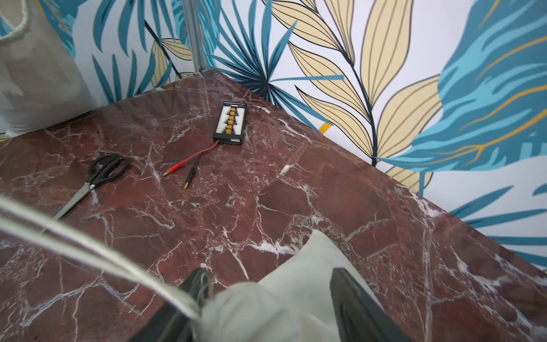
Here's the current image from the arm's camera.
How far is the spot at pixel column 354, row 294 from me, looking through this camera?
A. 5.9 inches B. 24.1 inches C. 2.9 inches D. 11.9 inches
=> C. 2.9 inches
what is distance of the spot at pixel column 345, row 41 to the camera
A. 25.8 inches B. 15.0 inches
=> B. 15.0 inches
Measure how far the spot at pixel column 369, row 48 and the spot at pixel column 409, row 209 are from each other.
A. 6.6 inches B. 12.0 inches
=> B. 12.0 inches
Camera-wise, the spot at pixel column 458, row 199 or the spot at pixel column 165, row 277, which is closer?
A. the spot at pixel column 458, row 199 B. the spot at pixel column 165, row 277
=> B. the spot at pixel column 165, row 277
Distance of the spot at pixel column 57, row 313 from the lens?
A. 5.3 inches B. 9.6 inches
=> B. 9.6 inches
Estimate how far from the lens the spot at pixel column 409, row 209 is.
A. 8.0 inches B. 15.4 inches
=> B. 15.4 inches
